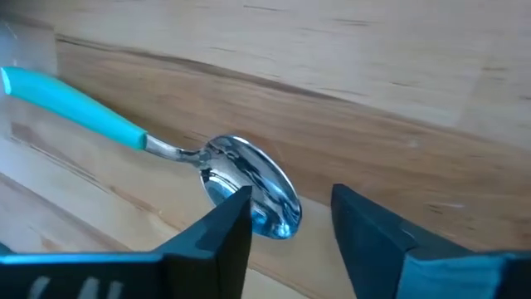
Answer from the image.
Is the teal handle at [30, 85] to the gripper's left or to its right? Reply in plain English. Left!
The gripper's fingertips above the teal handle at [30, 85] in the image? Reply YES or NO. NO.
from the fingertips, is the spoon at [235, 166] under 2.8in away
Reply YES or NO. YES.
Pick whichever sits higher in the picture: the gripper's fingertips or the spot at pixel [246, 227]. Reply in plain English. The gripper's fingertips are higher in the picture.
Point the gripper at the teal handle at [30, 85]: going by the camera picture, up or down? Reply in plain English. Should be up.
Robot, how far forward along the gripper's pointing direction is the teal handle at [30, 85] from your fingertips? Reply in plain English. It's 2.3in.
